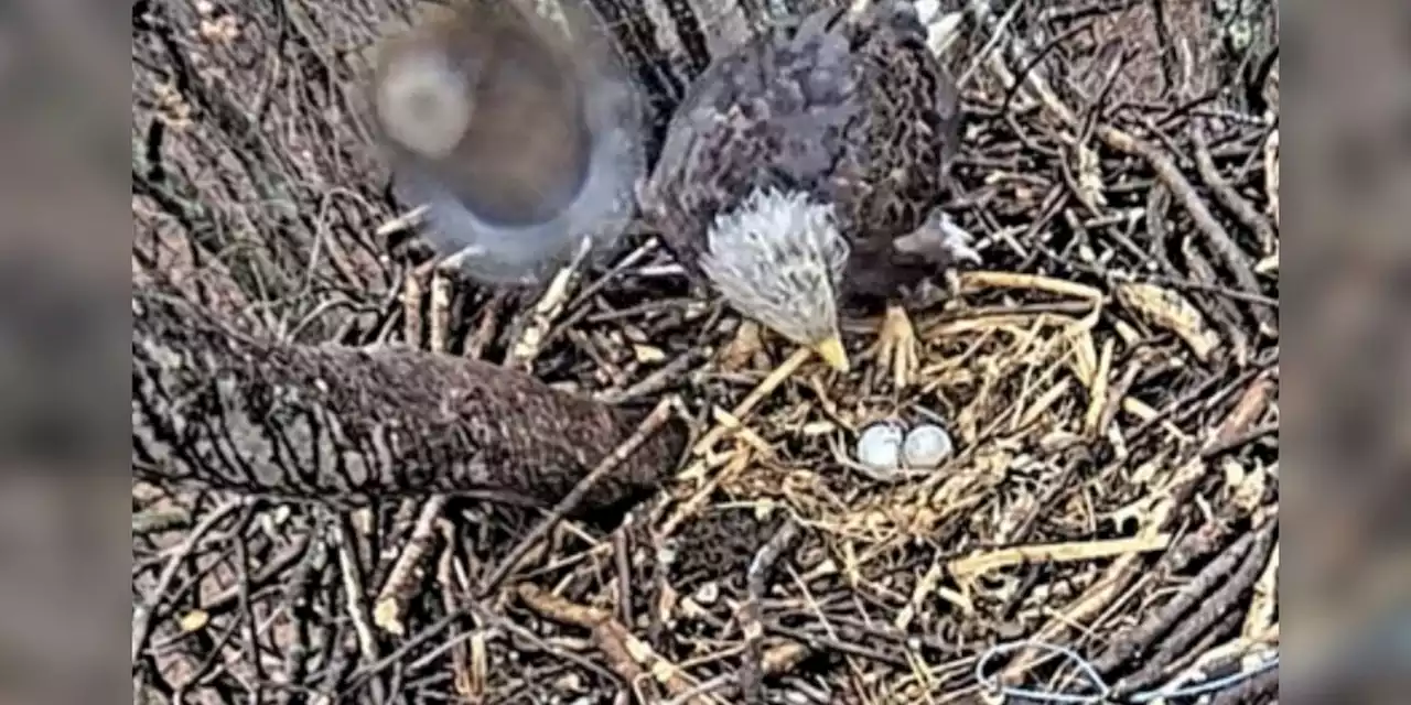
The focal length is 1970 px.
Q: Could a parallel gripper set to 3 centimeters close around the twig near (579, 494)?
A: Yes
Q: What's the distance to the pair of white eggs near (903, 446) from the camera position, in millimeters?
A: 2506 millimeters.
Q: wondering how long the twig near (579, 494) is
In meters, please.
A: close to 0.348 meters
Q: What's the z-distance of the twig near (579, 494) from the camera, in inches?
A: The depth is 100.0 inches.
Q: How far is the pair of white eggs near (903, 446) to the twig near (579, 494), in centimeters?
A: I'd say 42.1 centimeters.
